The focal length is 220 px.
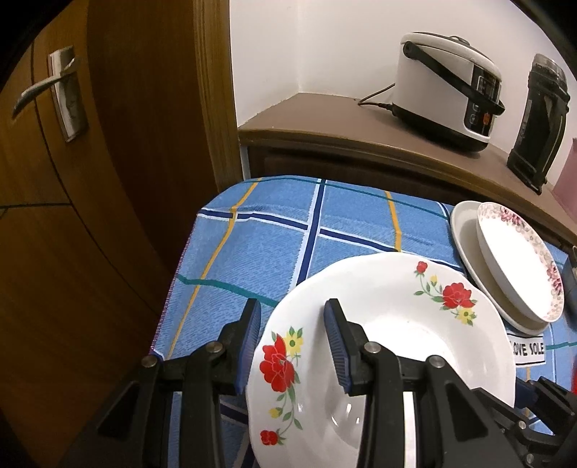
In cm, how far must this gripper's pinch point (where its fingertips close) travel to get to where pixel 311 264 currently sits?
5.0

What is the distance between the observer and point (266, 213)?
207 millimetres

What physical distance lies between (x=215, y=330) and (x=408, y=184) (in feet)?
0.973

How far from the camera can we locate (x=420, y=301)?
13.5 centimetres

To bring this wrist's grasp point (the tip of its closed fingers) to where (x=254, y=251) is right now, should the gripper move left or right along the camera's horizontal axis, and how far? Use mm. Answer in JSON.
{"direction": "left", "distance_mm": 29}

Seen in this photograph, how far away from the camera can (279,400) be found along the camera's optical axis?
9.0 centimetres

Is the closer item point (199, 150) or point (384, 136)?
point (199, 150)

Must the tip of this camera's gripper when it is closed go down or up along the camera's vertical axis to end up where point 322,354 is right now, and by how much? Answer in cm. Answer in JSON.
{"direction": "down", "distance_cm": 2.7}

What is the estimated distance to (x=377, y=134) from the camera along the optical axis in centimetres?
27.2

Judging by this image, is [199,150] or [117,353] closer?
[199,150]

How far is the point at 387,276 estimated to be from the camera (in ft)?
0.459

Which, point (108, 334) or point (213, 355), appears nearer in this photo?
point (213, 355)

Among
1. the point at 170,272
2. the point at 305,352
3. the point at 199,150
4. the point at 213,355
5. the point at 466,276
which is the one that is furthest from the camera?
the point at 170,272

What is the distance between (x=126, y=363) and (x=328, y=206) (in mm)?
491

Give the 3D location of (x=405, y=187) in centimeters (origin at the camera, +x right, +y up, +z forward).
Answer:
(16.4, 8.7, 27.8)

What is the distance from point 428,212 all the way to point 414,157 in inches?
3.25

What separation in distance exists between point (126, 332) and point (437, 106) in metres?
0.690

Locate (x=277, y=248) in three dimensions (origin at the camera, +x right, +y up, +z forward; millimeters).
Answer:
(-11, -1, 181)

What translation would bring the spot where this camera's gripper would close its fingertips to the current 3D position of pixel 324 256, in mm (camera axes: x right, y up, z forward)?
(28, 27, 46)

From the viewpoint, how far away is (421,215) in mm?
214

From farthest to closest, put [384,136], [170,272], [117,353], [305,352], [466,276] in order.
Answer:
[170,272], [117,353], [384,136], [466,276], [305,352]

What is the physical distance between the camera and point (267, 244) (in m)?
0.184

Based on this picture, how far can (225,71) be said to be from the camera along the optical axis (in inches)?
7.32

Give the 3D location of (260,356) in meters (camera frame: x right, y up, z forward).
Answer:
(-0.015, -0.054, 0.099)

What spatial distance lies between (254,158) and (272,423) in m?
0.319

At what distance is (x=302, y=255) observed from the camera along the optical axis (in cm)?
17.7

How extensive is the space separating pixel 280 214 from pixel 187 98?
0.165m
